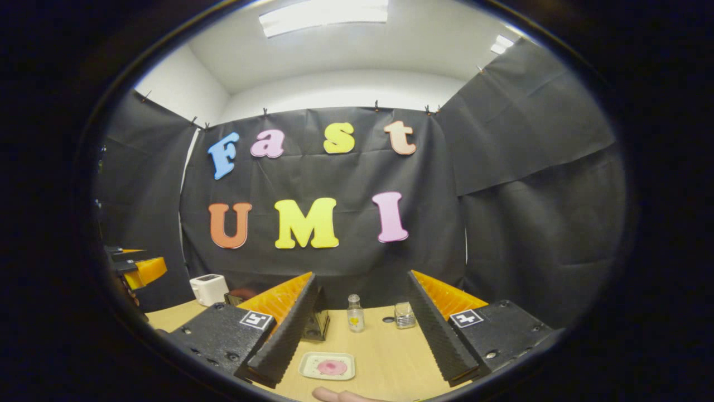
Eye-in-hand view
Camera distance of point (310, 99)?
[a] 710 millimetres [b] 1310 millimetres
[b]
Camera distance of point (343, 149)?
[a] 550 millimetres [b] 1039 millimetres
[b]
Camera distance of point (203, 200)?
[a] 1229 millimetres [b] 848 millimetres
[b]
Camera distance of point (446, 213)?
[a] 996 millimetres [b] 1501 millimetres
[a]
